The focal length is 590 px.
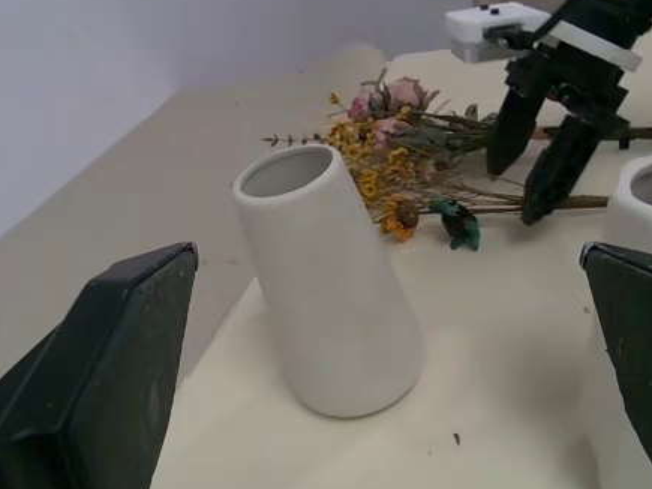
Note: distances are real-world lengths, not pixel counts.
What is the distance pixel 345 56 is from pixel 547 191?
56.5 centimetres

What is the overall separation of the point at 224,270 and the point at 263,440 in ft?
0.594

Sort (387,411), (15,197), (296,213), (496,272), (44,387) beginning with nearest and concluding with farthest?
(44,387), (296,213), (387,411), (496,272), (15,197)

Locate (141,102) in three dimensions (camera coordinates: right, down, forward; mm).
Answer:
(-286, -221, 915)

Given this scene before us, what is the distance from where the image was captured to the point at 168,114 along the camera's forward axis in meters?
0.886

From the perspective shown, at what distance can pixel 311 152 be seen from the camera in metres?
0.284

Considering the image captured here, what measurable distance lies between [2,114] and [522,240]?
64.4 centimetres

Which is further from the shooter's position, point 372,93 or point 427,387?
point 372,93

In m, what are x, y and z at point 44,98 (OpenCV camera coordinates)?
(-0.371, -0.193, 0.772)

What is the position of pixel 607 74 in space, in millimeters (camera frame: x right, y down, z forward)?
(166, -100, 341)

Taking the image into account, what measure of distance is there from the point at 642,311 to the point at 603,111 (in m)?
0.299

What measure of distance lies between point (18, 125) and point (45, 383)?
78.2cm

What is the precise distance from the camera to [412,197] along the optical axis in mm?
439

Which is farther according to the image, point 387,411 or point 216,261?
point 216,261

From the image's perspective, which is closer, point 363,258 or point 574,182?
point 363,258

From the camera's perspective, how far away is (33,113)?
2.487 ft

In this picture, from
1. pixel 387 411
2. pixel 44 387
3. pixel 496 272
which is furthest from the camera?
pixel 496 272

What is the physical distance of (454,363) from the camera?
0.323 metres

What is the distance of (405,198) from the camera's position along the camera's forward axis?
437 mm

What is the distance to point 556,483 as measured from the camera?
0.249 meters

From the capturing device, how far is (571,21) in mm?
339

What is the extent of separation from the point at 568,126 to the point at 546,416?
0.178 metres

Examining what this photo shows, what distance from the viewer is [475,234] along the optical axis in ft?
1.304
